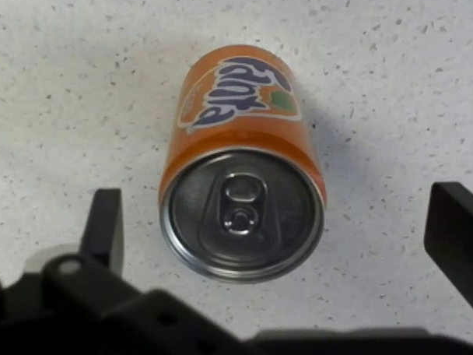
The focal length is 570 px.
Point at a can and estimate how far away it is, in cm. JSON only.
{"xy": [241, 182], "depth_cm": 18.3}
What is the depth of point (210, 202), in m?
0.186
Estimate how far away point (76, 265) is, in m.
0.116
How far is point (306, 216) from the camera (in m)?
0.185
